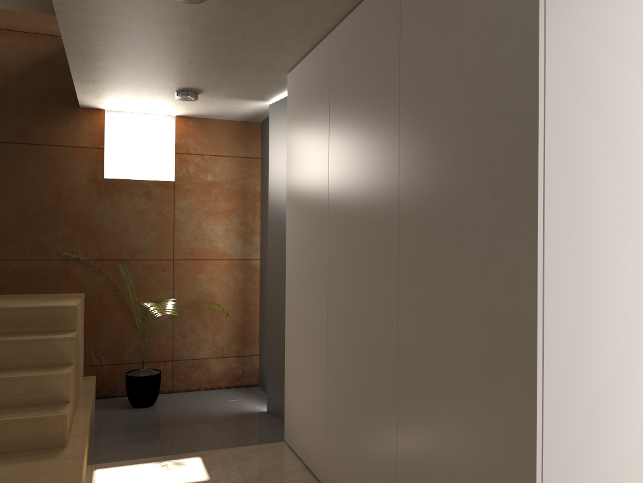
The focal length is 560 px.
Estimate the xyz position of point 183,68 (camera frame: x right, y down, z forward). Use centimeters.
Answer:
(-92, -115, 371)

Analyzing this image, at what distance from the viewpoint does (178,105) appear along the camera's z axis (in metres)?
4.71

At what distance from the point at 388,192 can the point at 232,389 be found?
3.45 metres

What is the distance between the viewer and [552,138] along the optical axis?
5.06ft

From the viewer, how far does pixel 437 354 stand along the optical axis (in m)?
1.99

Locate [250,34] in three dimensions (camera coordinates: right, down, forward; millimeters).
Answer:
(-396, -1149, 3094)

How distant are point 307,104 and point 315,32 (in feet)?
1.47

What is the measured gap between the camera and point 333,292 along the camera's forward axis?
295cm

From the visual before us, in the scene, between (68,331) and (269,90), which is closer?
(68,331)

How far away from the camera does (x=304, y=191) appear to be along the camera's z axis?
3419mm

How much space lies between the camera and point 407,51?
87.5 inches

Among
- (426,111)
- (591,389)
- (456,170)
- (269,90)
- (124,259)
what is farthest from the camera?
(124,259)

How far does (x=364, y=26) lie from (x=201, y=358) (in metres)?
3.55

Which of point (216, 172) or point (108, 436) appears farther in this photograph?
point (216, 172)

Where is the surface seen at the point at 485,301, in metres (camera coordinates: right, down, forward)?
(0.51, 0.19, 1.74)

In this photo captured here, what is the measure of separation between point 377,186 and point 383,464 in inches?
47.2

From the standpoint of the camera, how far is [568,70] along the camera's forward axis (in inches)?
61.5

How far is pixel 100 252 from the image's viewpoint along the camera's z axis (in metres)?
4.86

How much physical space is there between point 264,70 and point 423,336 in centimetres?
236

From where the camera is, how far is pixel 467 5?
1.84 meters

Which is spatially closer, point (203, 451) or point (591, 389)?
point (591, 389)

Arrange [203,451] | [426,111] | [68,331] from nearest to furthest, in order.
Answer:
[426,111], [203,451], [68,331]

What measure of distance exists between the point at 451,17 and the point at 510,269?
36.1 inches
